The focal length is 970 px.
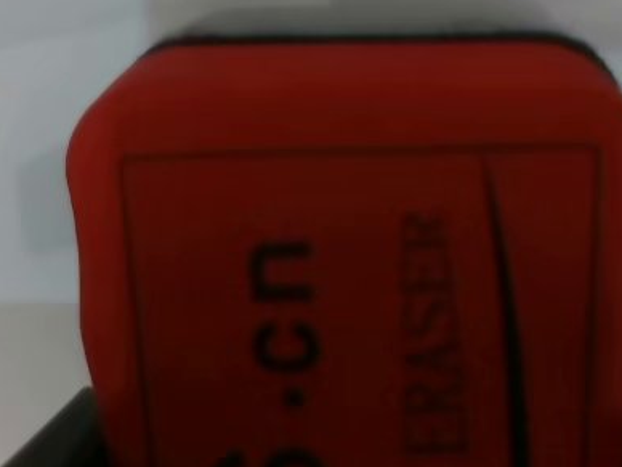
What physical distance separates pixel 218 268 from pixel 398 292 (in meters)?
0.02

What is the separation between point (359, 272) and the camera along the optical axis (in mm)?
88

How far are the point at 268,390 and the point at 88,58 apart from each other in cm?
4.0

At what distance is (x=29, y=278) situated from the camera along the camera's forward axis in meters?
0.12

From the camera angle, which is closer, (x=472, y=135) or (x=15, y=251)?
(x=472, y=135)

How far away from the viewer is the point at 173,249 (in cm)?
8.8

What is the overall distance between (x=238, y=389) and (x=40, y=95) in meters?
0.04

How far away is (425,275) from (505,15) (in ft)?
0.09

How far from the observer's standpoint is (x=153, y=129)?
8.5 centimetres

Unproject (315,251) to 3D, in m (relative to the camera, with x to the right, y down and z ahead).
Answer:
(0.000, 0.002, 0.087)

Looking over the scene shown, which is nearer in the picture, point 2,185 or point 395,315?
point 395,315

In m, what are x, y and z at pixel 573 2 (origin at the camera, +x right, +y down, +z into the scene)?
(0.026, -0.023, 0.094)

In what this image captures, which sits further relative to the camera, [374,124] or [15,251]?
[15,251]

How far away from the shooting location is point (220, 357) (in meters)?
0.09

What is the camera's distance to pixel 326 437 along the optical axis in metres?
0.09

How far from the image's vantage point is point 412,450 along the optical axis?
93 mm

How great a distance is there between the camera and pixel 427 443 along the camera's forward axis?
0.09m

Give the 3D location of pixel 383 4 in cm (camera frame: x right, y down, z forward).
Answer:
(0.7, -2.3, 9.7)

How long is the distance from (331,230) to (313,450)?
2.2cm

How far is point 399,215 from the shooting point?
0.09 m
